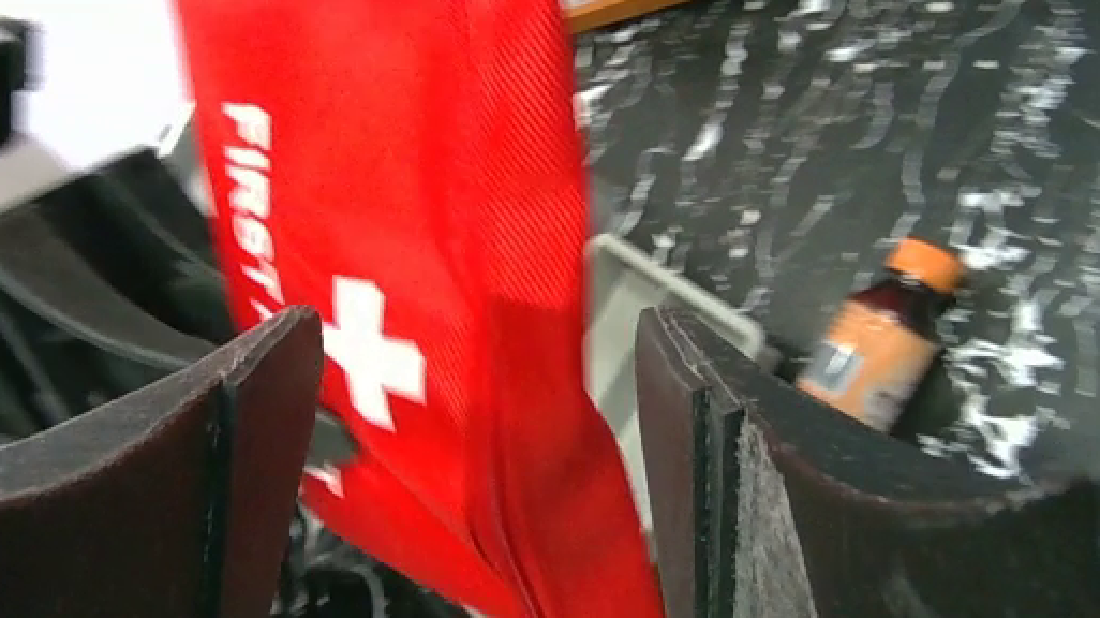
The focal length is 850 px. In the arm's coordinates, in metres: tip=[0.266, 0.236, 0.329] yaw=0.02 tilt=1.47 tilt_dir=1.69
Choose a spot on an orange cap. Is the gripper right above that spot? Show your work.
Orange cap: pixel (918, 260)
Going straight down, the gripper lands at: (1042, 547)
Error right in the image ≈ -0.004 m
Error up in the image ≈ 0.120 m
Image right, in the arm's axes = (cos(yaw), sin(yaw)) = (cos(0.02), sin(0.02)) = (1.000, 0.020)
Image up, in the arm's axes = (-sin(yaw), cos(yaw)) = (-0.020, 1.000)
Move = error right × image right + error up × image up = -0.004 × (1.000, 0.020) + 0.120 × (-0.020, 1.000) = (-0.006, 0.120) m
Goal = tip + move = (0.266, 0.236) + (-0.006, 0.120) = (0.260, 0.356) m
Distance to move = √((-0.006)² + 0.120²) = 0.120 m
Lined up (within 0.02 m)? 0.120 ≥ 0.02, so no
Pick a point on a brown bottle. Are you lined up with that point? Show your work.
Brown bottle: pixel (867, 368)
Going straight down, the gripper lands at: (1042, 547)
Error right in the image ≈ -0.036 m
Error up in the image ≈ 0.076 m
Image right, in the arm's axes = (cos(yaw), sin(yaw)) = (cos(0.02), sin(0.02)) = (1.000, 0.020)
Image up, in the arm's axes = (-sin(yaw), cos(yaw)) = (-0.020, 1.000)
Move = error right × image right + error up × image up = -0.036 × (1.000, 0.020) + 0.076 × (-0.020, 1.000) = (-0.038, 0.075) m
Goal = tip + move = (0.266, 0.236) + (-0.038, 0.075) = (0.228, 0.311) m
Distance to move = √((-0.038)² + 0.075²) = 0.084 m
Lined up (within 0.02 m)? 0.084 ≥ 0.02, so no
